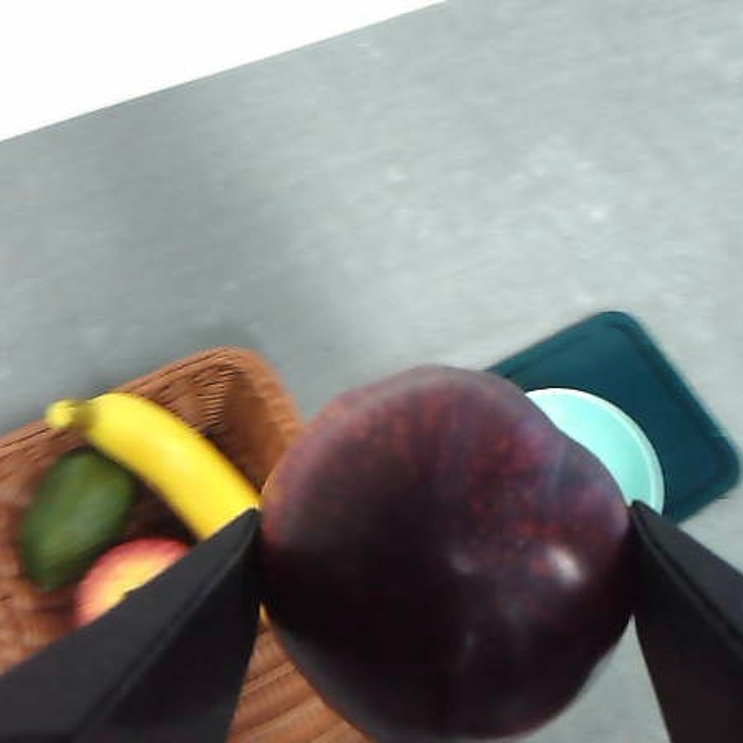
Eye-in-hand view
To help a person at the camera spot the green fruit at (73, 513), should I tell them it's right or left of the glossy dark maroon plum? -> left
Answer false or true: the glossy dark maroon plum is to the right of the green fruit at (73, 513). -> true
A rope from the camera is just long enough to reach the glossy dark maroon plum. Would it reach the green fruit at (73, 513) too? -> no
